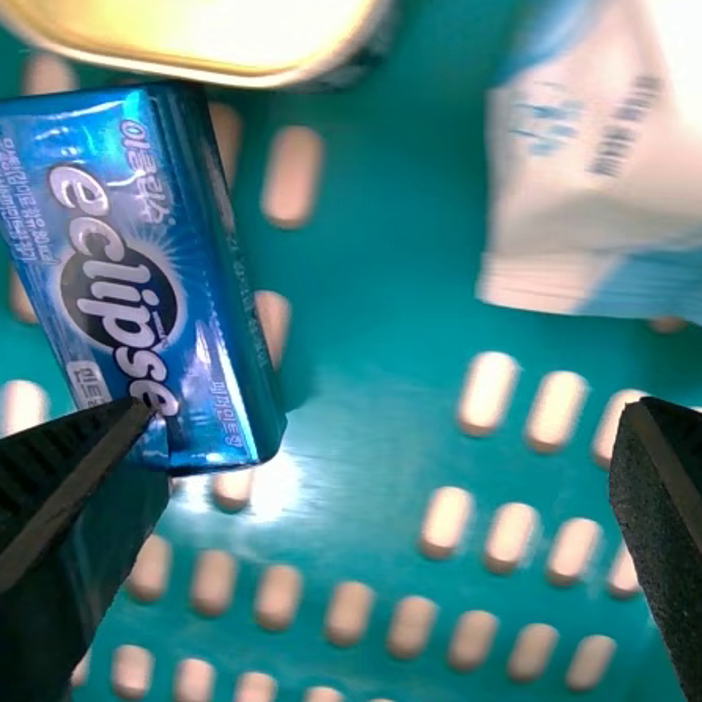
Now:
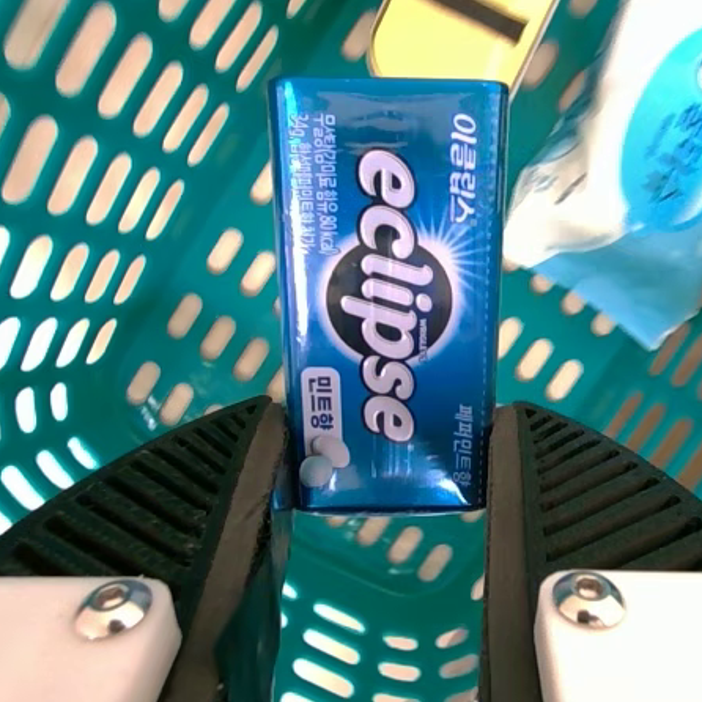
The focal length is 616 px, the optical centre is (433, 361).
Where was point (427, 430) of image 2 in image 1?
moved
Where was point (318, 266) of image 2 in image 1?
moved
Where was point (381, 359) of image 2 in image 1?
moved
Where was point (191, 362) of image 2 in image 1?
hidden
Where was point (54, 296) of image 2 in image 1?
out of view
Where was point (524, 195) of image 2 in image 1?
[515, 171]
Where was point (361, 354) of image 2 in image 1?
moved
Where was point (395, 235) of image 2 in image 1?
moved
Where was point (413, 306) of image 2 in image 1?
moved
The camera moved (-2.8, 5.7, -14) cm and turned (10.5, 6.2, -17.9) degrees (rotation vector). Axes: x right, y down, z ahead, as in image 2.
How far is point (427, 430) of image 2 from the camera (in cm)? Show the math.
In image 1: it moved, so can't triangulate
Estimated depth ≈ 11.6 cm
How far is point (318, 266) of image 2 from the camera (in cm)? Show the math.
In image 1: it moved, so can't triangulate
Estimated depth ≈ 10.8 cm
